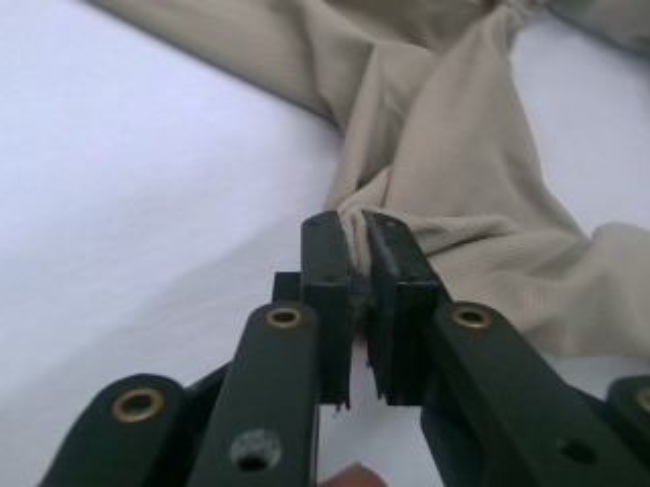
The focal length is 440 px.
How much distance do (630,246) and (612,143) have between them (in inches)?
3.33

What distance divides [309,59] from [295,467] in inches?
6.83

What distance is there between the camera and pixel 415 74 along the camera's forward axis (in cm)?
18.2

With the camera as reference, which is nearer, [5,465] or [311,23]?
[5,465]

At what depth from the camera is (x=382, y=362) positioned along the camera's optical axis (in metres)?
0.084

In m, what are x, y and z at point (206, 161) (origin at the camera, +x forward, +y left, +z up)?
(0.155, 0.042, 0.029)

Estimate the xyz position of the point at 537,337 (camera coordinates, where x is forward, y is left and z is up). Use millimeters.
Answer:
(121, -57, -26)

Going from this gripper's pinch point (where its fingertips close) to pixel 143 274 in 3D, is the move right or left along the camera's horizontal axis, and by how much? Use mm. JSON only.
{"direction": "left", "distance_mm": 58}

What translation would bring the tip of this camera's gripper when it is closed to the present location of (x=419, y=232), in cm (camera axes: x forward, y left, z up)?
(1.8, -2.3, 0.5)

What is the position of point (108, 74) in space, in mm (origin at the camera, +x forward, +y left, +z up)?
(170, 86, 67)

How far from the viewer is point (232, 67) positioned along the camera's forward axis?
7.22 inches

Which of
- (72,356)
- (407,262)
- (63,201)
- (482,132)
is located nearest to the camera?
(407,262)

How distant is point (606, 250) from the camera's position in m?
0.137

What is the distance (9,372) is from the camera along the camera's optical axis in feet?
0.348

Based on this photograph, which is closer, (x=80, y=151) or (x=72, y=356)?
(x=72, y=356)

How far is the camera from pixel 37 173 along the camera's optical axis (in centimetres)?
13.9

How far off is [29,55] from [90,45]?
0.023 m

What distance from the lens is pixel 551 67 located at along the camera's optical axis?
23.0 cm

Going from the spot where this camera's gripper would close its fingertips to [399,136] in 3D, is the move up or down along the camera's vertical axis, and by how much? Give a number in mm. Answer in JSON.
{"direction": "up", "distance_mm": 41}

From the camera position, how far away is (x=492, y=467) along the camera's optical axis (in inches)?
2.11

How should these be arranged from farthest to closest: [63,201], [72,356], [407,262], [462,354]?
[63,201]
[72,356]
[407,262]
[462,354]

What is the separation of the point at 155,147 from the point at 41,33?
3.16 inches

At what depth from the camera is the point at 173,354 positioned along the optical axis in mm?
117

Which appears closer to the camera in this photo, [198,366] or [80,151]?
[198,366]

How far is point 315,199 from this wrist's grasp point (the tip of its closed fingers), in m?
0.047

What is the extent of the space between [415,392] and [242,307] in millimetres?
62
